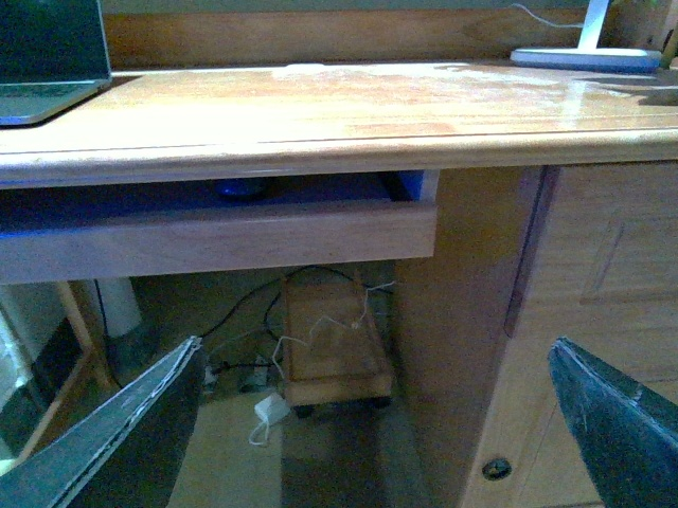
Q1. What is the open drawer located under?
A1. The open drawer is under the wooden desktop.

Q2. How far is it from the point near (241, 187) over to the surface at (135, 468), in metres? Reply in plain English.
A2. Somewhere around 0.298 m.

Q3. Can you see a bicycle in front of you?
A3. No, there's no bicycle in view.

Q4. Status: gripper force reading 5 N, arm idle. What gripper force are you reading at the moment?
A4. My gripper force reading is 5 N.

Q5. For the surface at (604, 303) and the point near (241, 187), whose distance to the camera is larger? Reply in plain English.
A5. the surface at (604, 303)

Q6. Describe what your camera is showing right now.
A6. I see a wooden desk from the front, with a laptop at the left of its top, an open drawer below, and cables and a low wheeled item on the floor underneath.

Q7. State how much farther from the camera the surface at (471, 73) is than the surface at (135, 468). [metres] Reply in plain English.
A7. Looks like 0.557 m.

